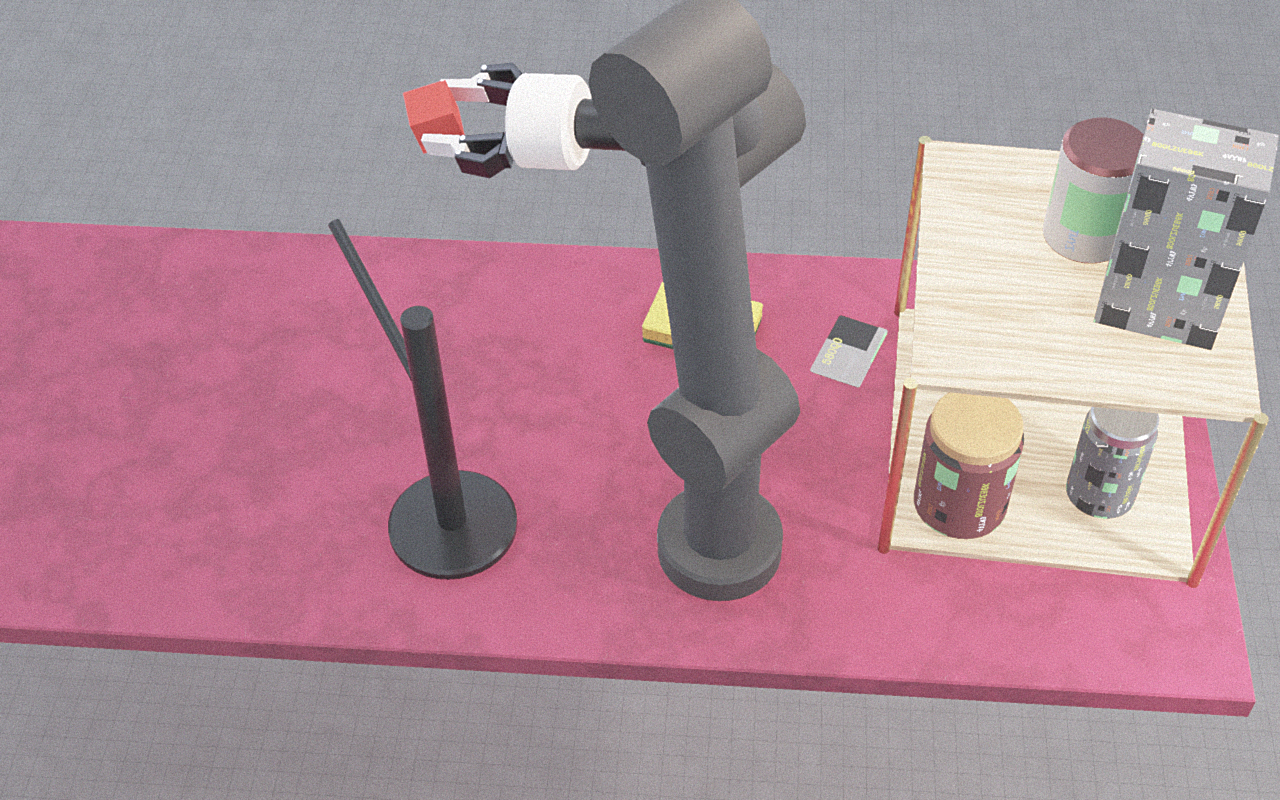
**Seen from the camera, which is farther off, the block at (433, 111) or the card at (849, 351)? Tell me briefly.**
The card, I'd say.

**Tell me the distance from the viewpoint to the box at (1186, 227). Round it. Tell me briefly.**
The camera is 1.3 m from the box at (1186, 227).

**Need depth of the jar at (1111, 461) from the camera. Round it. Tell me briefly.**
1.5 m or so.

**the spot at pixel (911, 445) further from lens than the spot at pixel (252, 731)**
no

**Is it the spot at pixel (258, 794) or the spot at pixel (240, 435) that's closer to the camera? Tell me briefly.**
The spot at pixel (240, 435) is in front.

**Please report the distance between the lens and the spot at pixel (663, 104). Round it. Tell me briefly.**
About 1.1 m from the camera.

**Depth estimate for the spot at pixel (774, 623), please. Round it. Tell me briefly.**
It's about 1.5 m away.

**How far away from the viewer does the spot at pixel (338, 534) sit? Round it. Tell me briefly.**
1.6 m or so.

